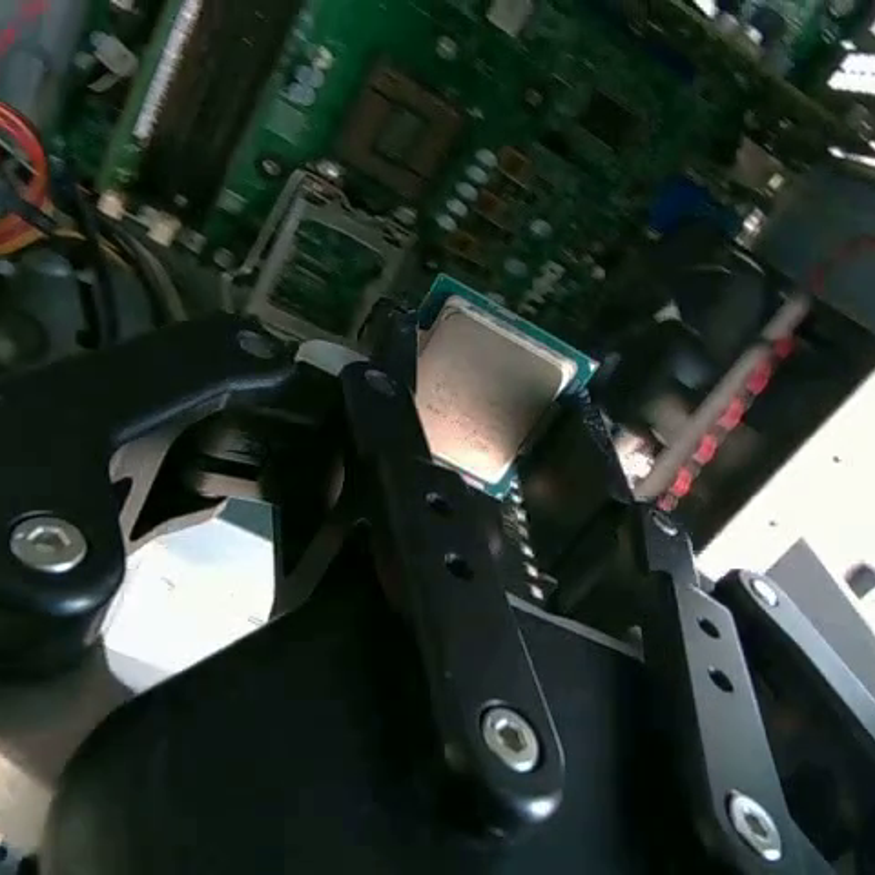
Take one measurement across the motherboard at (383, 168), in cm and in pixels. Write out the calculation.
Physical size ≈ 27.5 cm
Opposite edges: (81, 168), (790, 168)
Apparent size = 790 − 81 = 709 px
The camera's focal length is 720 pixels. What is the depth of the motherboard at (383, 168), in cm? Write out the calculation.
Depth = focal length × physical size ÷ apparent size = 720 × 27.5 ÷ 709 = 27.9 cm
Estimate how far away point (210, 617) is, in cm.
21.5
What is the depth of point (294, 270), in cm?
29.3
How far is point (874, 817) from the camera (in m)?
0.087
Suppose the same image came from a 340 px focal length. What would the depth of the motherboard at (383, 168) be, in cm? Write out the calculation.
Depth = focal length × physical size ÷ apparent size = 340 × 27.5 ÷ 709 = 13.2 cm
